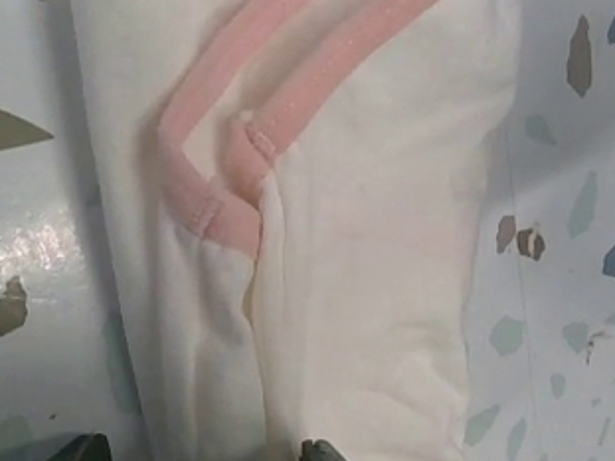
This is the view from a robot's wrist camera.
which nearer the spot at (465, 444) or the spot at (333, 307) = The spot at (333, 307)
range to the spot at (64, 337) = 13.8cm
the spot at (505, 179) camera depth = 21.3cm
